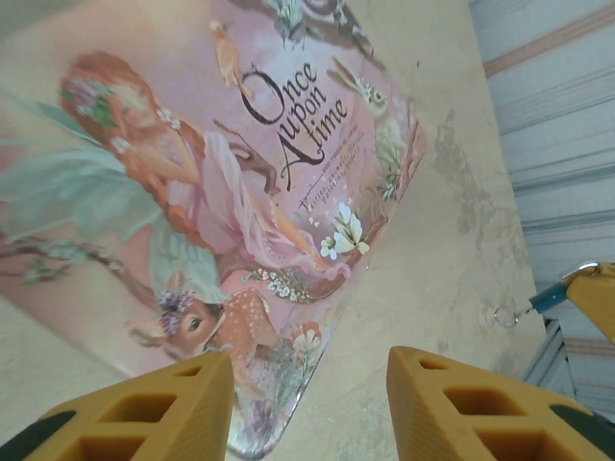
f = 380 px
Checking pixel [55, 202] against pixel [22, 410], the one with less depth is pixel [55, 202].
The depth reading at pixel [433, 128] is 47 cm.
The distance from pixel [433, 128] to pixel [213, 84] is 37 cm.
